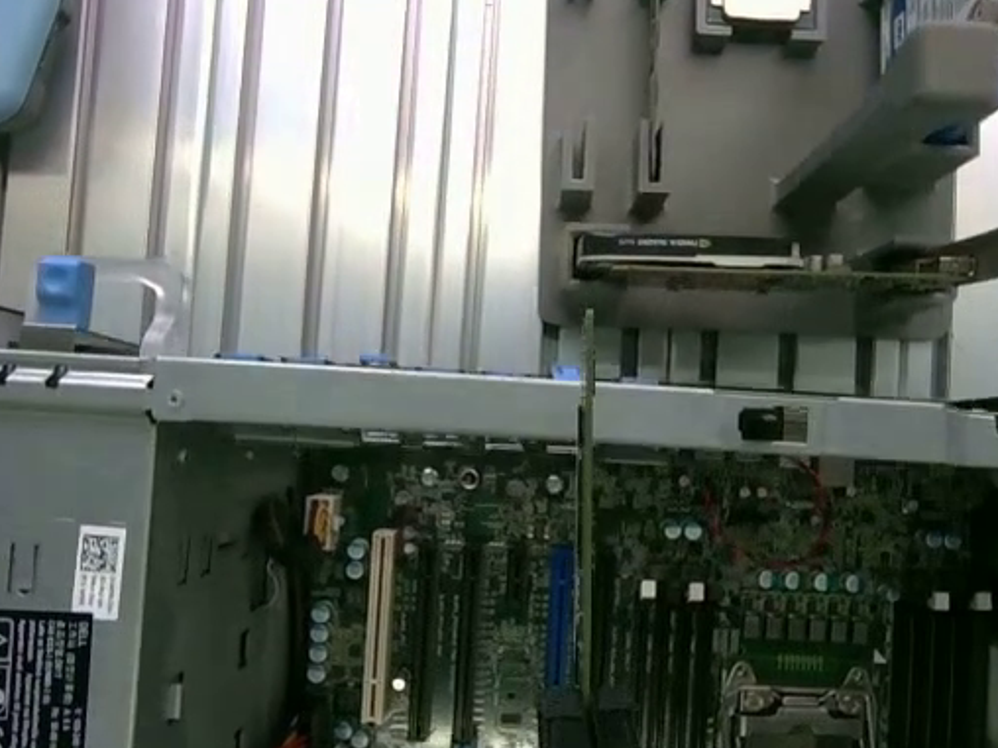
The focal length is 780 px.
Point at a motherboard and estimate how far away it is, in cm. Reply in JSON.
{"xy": [751, 578], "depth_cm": 36.6}
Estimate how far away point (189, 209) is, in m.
0.382
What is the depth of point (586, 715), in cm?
13.7
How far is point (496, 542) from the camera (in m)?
0.364
